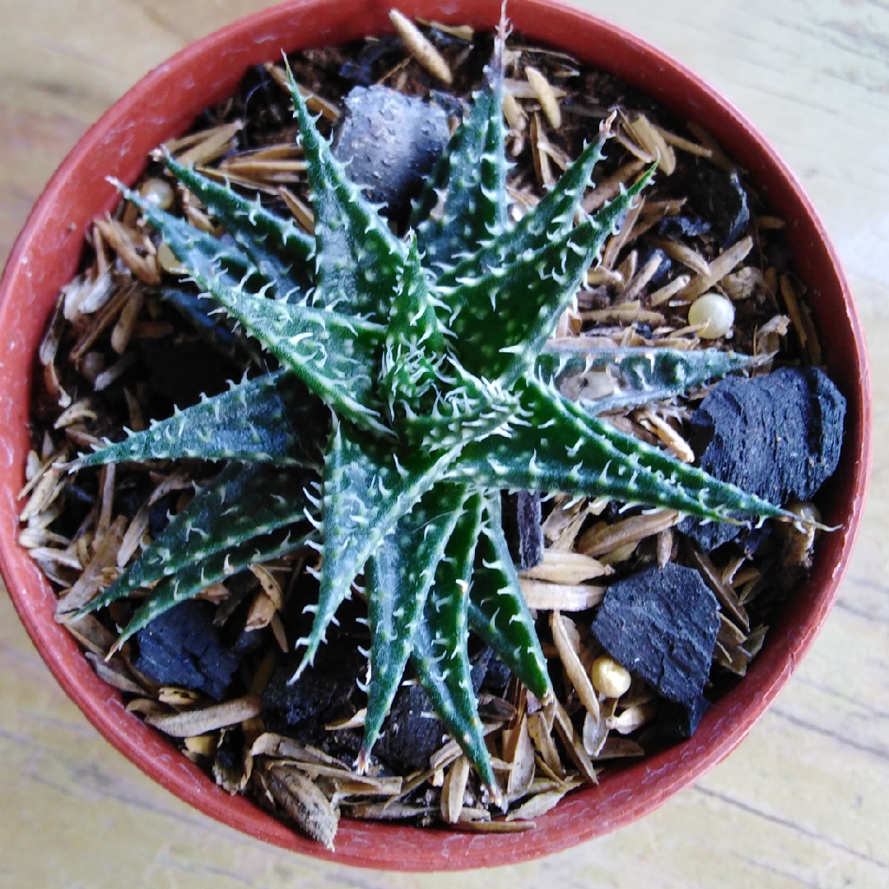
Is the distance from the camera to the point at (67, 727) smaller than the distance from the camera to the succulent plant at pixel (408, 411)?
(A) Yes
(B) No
(B)
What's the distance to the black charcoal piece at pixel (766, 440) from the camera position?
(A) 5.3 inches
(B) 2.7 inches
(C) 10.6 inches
(A)
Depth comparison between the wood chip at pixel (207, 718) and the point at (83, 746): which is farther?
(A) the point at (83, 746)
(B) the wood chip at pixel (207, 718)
(A)
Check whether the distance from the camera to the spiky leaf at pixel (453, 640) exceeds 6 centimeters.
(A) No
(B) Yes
(B)
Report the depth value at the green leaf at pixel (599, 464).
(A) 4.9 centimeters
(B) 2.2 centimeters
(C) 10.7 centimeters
(C)
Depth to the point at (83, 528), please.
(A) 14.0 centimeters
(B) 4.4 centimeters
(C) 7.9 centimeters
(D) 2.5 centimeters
(A)
